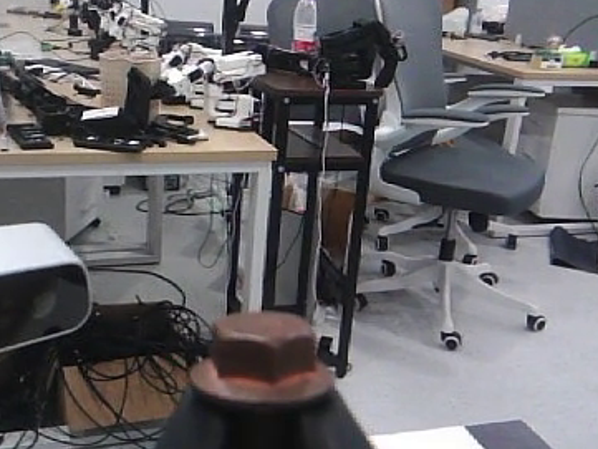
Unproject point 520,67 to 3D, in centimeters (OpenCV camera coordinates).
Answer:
(91.1, -64.7, 340.7)

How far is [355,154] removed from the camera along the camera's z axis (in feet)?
7.20

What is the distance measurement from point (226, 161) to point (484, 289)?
1.42m

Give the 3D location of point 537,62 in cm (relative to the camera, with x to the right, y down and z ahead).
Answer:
(100.4, -68.5, 350.3)

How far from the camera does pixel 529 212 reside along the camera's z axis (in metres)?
3.68

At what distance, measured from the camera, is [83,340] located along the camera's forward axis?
1993mm

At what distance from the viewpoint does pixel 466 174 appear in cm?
260.7

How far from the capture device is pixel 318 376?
10.6 cm

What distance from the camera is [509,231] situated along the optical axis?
349.5 cm

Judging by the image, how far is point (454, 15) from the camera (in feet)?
13.89

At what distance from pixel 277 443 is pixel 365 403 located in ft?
7.03

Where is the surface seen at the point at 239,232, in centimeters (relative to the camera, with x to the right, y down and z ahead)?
(-17.8, 2.5, 240.8)

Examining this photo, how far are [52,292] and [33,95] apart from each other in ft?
6.07

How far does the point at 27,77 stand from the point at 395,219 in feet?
5.46

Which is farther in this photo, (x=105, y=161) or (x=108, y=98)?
(x=108, y=98)

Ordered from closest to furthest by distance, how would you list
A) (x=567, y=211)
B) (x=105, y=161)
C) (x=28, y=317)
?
(x=28, y=317)
(x=105, y=161)
(x=567, y=211)

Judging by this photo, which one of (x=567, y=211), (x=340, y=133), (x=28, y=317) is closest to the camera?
(x=28, y=317)

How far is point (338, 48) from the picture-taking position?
2030 millimetres

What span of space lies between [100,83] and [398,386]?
45.72 inches

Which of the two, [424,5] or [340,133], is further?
[424,5]

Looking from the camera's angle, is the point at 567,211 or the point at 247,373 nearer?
the point at 247,373

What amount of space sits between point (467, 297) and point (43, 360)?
5.091ft

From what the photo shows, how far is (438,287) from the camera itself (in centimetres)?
279.8
